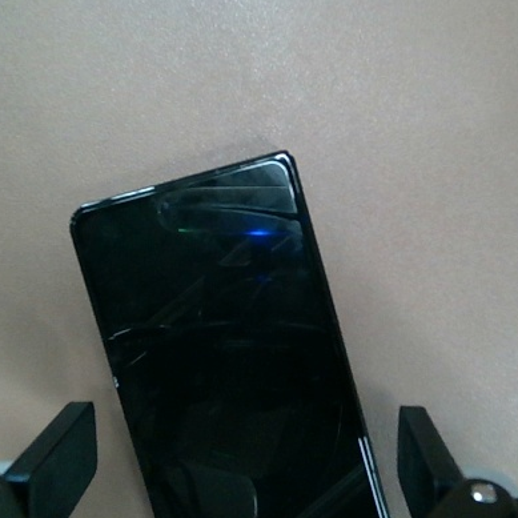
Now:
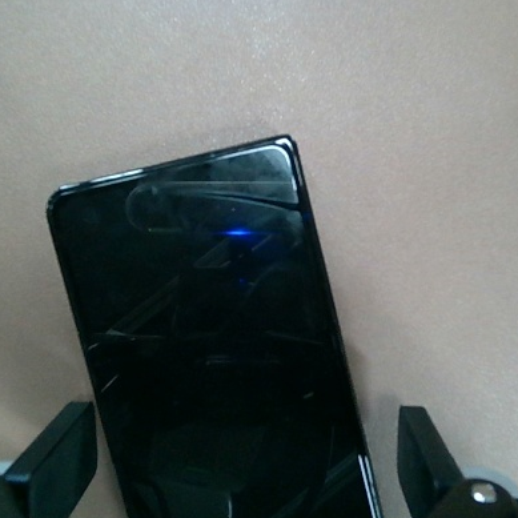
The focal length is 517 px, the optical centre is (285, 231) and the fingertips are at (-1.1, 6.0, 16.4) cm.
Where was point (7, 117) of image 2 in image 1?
[32, 143]
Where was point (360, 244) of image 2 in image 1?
[357, 248]
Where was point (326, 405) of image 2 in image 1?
[332, 396]
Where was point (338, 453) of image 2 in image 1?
[344, 442]
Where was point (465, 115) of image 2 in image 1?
[452, 125]
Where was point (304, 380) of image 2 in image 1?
[307, 375]
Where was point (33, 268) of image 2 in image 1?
[60, 278]
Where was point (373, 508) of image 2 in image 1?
[376, 494]
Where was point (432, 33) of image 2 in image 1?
[418, 51]
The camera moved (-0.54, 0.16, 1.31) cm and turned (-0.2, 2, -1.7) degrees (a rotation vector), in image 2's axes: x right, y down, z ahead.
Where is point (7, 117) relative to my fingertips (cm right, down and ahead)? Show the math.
Match in image 1: (32, 143)
Lens distortion: small
Without the rotation = (32, 143) rotated by (0.2, -2, 1.7) degrees = (12, 132)
Shift in y = 132 - 117 = 15 px
Pixels from centre = 132 - 231 = -99 px
Depth = (focal length × move down - pixels from centre × move ahead) / shift = (517 × 0.16 - (-99) × 1.31) / 15 = (82.72 - (-129.69)) / 15 = 212.41 / 15 = 14.2 cm
Right of the camera = (x - centre x) × depth / focal length = (7 - 285) × 14.2 / 517 = -7.6 cm
Down from the camera = (y - centre y) × depth / focal length = (117 - 231) × 14.2 / 517 = -3.1 cm
Offset = (right, down, depth) - fingertips = (-7.6, -3.1, 14.2) - (-1.1, 6.0, 16.4) = (-6.5, -9.1, -2.2) cm
Would closing now pinch that exact spot? no
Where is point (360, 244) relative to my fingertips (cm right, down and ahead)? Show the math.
Match in image 1: (357, 248)
Lens distortion: small
Without the rotation = (357, 248) rotated by (0.2, -2, 1.7) degrees = (338, 248)
Shift in x = 338 - 360 = -22 px
Pixels from centre = 338 - 285 = 53 px
Depth = (focal length × move right - pixels from centre × move ahead) / shift = (517 × (-0.54) - 53 × 1.31) / (-22) = (-279.18 - 69.43) / (-22) = -348.61 / (-22) = 15.8 cm
Right of the camera = (x - centre x) × depth / focal length = (360 - 285) × 15.8 / 517 = 2.3 cm
Down from the camera = (y - centre y) × depth / focal length = (244 - 231) × 15.8 / 517 = 0.4 cm
Offset = (right, down, depth) - fingertips = (2.3, 0.4, 15.8) - (-1.1, 6.0, 16.4) = (3.4, -5.6, -0.6) cm
Would closing now pinch that exact spot? no
